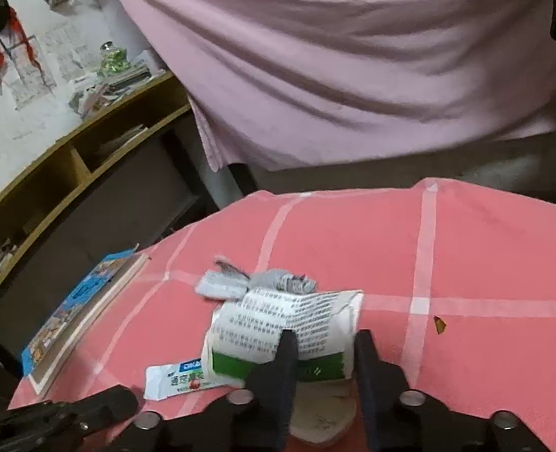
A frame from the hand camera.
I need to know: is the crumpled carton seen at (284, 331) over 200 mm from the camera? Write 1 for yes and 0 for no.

0

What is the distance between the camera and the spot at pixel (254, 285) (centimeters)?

Roughly 17.4 cm.

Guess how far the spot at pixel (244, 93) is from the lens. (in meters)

Roughly 0.902 m.

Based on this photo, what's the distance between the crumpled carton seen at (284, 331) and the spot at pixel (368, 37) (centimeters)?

Roughly 80.1 cm.

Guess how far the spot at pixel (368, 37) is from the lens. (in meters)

Roughly 0.670 m.

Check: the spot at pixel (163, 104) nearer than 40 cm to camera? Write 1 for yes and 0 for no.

0

